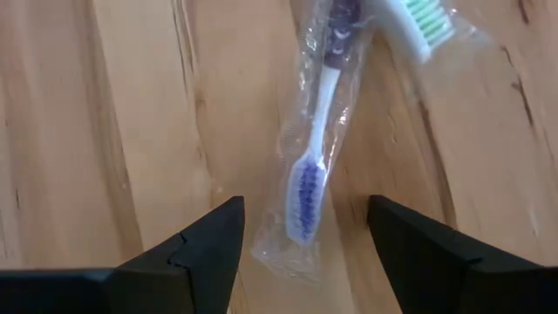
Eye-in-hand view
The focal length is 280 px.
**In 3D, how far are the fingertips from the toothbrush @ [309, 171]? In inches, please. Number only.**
0.6

